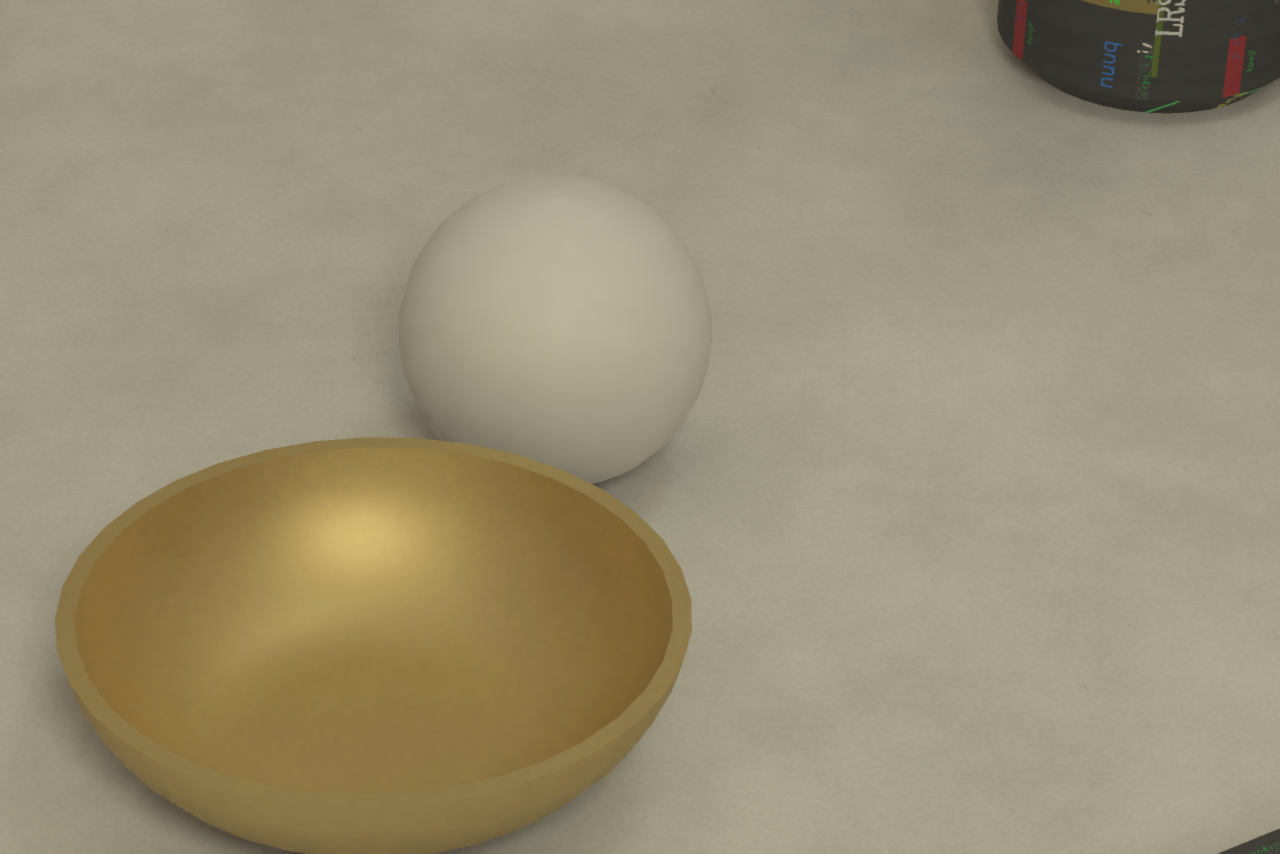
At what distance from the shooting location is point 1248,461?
0.66m

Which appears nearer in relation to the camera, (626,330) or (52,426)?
(626,330)

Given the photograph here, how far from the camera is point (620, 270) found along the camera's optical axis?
24.27 inches

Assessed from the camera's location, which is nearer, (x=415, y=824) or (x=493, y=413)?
(x=415, y=824)

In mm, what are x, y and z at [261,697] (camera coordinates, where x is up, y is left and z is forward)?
(-43, 60, 587)

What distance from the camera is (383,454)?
0.61 metres

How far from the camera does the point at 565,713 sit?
1.910 ft

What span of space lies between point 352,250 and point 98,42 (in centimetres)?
10.6

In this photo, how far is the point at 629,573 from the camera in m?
0.59

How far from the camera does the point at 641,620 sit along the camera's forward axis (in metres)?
0.58

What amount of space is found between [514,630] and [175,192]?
0.568 feet

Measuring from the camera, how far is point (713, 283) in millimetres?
709

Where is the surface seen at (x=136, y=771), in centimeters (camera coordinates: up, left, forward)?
(-5.1, 7.4, 54.3)

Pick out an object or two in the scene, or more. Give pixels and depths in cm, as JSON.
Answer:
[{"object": "bowl", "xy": [374, 642], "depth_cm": 60.1}]

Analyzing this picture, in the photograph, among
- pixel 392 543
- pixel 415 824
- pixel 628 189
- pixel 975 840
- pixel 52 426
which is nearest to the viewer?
pixel 415 824

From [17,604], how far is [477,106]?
0.640 feet

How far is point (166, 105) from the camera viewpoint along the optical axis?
0.77 m

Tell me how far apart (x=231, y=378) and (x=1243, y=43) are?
22.9cm
